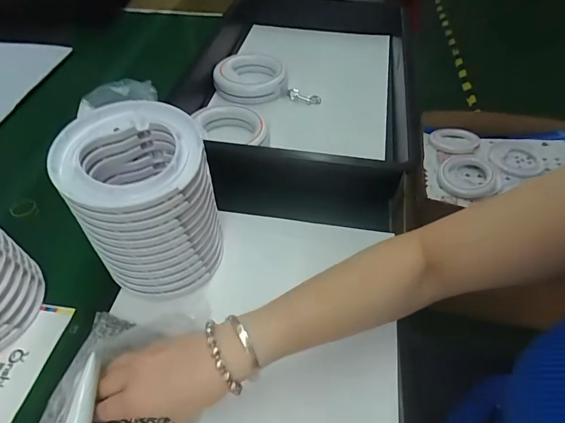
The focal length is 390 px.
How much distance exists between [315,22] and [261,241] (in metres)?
0.596

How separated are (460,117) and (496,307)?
0.826 meters

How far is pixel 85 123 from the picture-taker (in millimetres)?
384

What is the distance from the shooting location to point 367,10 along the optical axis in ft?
2.736

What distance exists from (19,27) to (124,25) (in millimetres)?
259

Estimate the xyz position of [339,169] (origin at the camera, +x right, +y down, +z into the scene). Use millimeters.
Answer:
(72, -53, 498)

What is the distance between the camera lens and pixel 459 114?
110.3 cm

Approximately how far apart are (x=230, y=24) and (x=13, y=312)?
2.767ft

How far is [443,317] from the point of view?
42.7cm

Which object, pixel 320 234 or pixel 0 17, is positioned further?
pixel 0 17

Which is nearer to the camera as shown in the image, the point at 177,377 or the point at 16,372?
the point at 177,377

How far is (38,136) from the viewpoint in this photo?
108.5 cm

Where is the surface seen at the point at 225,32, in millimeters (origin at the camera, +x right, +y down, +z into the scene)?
(-150, -473, 1039)

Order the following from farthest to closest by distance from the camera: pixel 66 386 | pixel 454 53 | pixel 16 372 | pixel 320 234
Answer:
1. pixel 454 53
2. pixel 320 234
3. pixel 16 372
4. pixel 66 386

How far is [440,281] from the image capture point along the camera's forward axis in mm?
333

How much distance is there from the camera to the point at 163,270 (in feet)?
1.335

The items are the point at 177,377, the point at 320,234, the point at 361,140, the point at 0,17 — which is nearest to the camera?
the point at 177,377

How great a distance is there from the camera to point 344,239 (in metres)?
0.519

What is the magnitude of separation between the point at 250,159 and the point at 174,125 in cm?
13.9

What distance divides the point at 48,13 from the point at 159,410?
1084 millimetres

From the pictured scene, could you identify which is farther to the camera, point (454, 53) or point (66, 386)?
point (454, 53)

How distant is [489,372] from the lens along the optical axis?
0.408 meters

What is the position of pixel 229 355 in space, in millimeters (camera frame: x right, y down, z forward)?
(-40, 110, 301)
